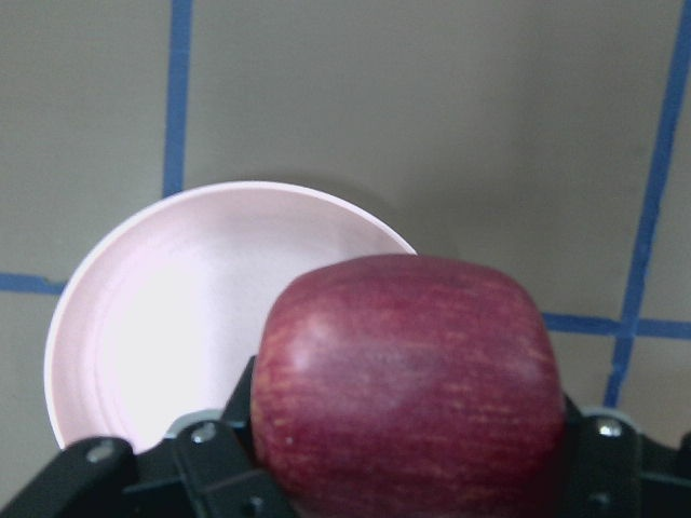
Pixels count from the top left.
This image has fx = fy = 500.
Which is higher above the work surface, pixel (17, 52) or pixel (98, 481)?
pixel (98, 481)

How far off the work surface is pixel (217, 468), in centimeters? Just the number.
16.3

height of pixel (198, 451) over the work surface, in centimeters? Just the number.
15.7

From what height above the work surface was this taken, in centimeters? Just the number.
25.9

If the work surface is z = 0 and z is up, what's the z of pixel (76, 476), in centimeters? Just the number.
16.3

